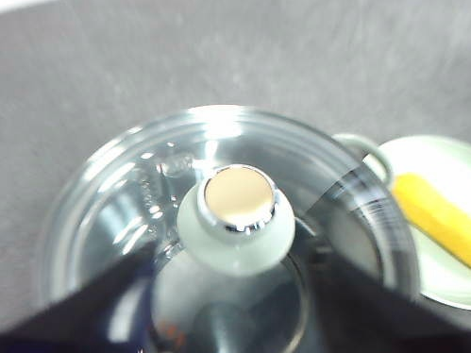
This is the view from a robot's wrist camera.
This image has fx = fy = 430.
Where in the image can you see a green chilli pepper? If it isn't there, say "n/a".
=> n/a
Give me the range from the camera to the lid at column 113, row 202. Report lengths in inches. No need to be exact. If it isn't there, say "n/a".
=> 13 in.
Locate the knob with one point. If it isn't there, say "n/a".
=> column 239, row 216
